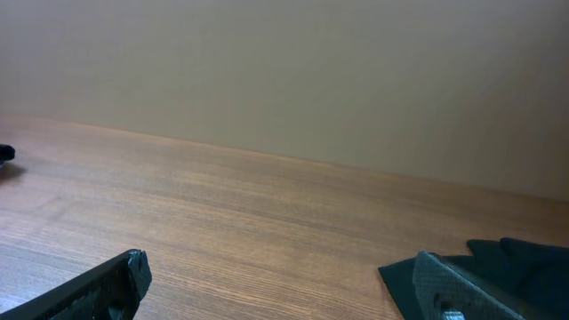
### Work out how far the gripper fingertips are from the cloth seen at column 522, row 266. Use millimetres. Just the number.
418

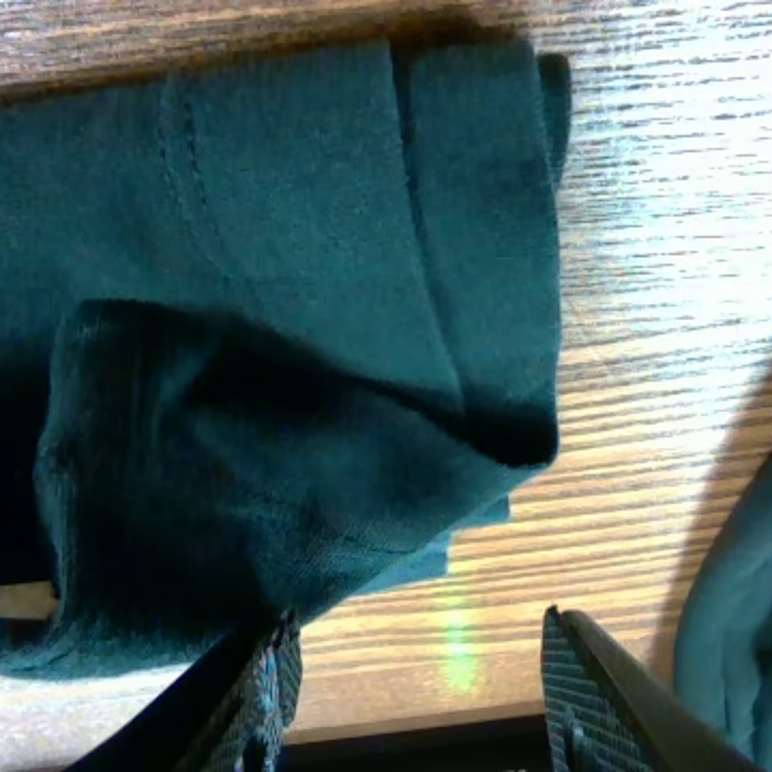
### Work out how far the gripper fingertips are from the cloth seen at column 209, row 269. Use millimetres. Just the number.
56

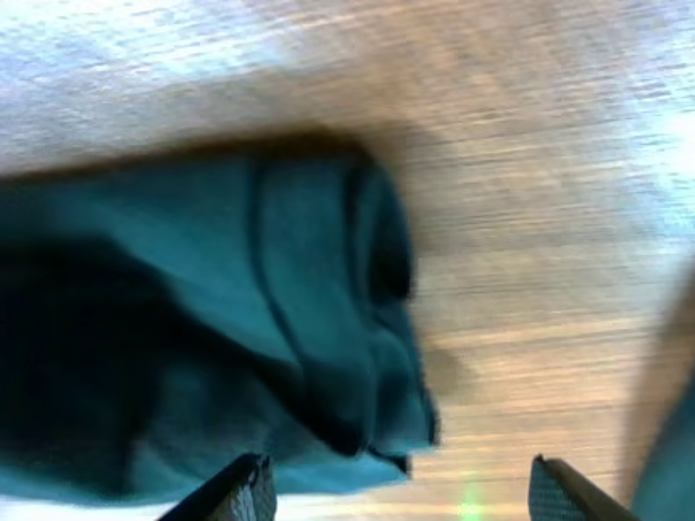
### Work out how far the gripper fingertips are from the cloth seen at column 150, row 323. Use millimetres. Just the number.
58

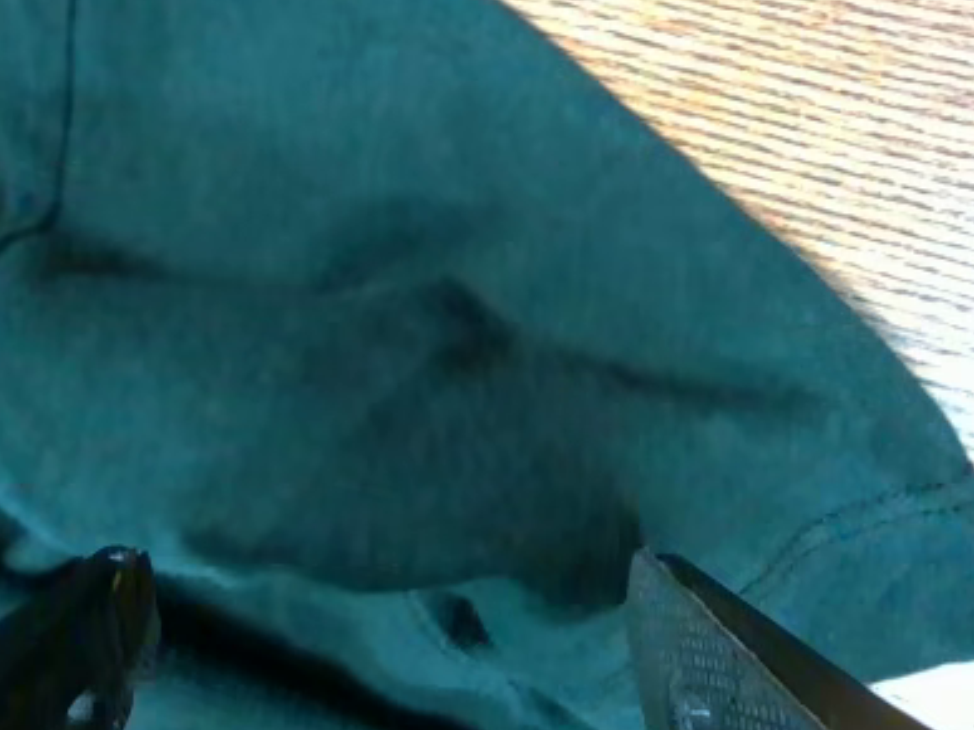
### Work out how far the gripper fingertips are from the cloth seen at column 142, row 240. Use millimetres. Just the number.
85

